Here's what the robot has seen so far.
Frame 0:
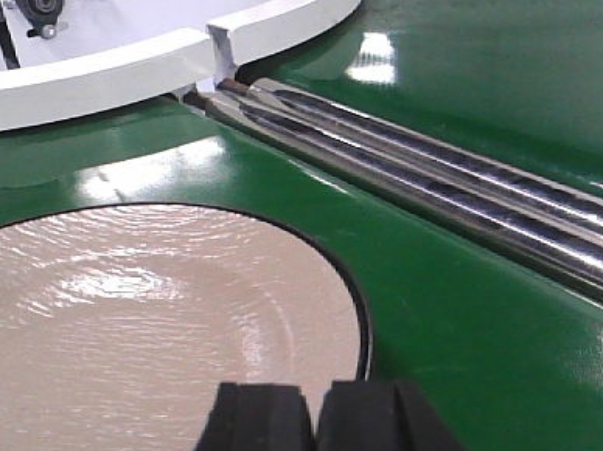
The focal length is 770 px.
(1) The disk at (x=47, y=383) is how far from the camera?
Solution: Looks like 30.2 centimeters.
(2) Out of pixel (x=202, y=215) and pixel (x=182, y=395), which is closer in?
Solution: Pixel (x=182, y=395), I think.
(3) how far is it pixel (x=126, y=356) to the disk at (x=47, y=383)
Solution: Estimated: 3.2 centimeters.
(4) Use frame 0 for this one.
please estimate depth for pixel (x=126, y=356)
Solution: It's roughly 31.2 centimeters from the lens.
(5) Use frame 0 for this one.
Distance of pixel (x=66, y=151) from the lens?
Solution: Maybe 53.9 centimeters.
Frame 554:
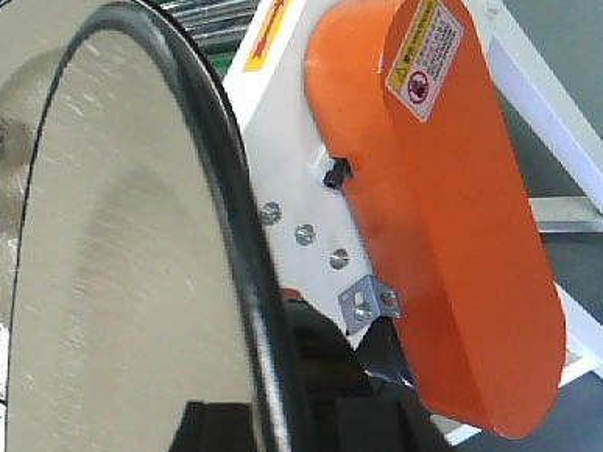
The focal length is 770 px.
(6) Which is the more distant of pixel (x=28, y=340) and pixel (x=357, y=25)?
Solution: I'd go with pixel (x=357, y=25).
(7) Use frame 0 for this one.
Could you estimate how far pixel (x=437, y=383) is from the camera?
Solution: Its depth is about 30.8 centimeters.
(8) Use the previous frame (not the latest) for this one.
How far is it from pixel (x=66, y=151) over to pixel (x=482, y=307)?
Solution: 32.5 centimeters or so.
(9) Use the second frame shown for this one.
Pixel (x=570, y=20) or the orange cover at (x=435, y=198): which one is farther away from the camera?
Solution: Pixel (x=570, y=20) is further away.
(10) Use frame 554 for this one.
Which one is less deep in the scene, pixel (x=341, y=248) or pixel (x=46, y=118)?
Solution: That's pixel (x=46, y=118).
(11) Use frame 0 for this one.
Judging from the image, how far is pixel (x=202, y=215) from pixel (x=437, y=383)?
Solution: Straight line: 13.0 centimeters.
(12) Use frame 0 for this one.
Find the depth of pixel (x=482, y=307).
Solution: Looks like 34.8 centimeters.
